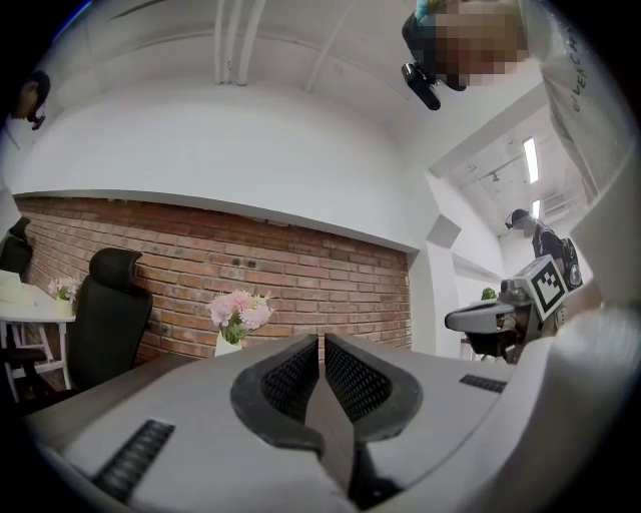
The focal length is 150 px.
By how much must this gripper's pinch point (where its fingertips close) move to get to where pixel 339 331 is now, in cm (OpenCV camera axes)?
(8.6, 34.7, 65.0)

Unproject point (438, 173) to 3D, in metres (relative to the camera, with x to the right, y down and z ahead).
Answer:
(1.096, -0.781, 1.105)

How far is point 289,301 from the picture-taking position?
71.3 cm

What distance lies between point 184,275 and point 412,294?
1408mm

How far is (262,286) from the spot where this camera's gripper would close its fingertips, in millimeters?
648

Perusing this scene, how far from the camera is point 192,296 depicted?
54.7cm

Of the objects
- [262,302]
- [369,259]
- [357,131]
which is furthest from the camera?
[357,131]

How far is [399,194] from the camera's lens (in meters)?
1.117

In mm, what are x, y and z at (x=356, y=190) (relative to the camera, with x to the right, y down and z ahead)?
(223, -426, 916)

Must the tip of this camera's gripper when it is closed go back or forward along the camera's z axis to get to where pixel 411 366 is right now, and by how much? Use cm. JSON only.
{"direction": "back", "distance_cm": 5.9}

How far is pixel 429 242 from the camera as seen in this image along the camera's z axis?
0.989 meters

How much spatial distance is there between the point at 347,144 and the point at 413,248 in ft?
3.186

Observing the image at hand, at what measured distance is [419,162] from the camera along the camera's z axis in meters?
1.146

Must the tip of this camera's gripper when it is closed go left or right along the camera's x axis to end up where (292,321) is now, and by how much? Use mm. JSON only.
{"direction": "left", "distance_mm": 146}

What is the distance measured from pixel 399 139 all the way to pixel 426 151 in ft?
1.521

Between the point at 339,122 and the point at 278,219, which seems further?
the point at 339,122

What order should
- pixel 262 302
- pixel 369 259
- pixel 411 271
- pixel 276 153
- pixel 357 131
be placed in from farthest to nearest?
pixel 357 131
pixel 411 271
pixel 369 259
pixel 276 153
pixel 262 302

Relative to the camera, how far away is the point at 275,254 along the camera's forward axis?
2.463ft

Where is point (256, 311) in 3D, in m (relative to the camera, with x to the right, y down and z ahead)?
(-0.139, 0.117, 0.300)

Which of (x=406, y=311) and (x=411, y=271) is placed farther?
(x=411, y=271)

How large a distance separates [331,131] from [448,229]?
48.44 inches

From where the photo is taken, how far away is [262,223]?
76.7 centimetres

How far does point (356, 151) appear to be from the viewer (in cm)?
106.3

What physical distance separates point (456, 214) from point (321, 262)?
1.240m

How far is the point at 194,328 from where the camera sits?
20.18 inches

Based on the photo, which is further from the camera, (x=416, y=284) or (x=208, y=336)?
(x=416, y=284)

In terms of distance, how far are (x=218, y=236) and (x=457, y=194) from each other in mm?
2650
